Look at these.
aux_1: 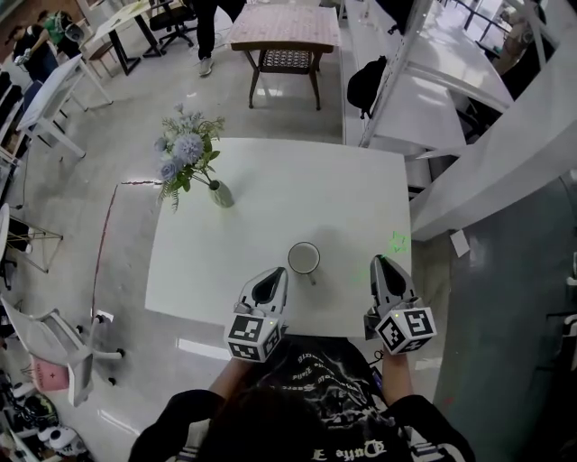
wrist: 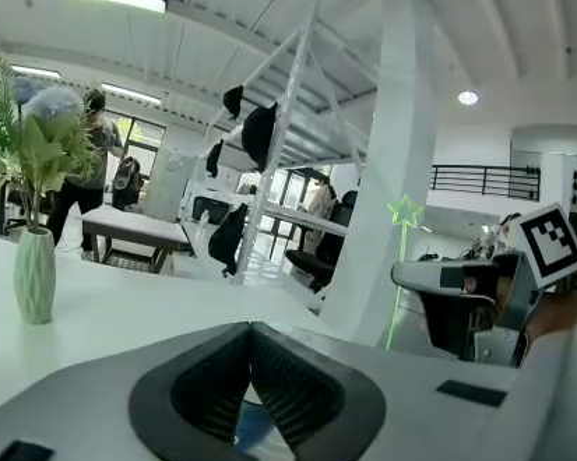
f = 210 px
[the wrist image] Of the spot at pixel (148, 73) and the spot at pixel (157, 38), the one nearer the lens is the spot at pixel (157, 38).
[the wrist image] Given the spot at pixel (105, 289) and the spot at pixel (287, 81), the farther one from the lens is the spot at pixel (287, 81).
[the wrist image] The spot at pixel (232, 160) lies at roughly 2.3 m from the camera.
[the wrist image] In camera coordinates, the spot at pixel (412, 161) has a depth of 0.9 m.
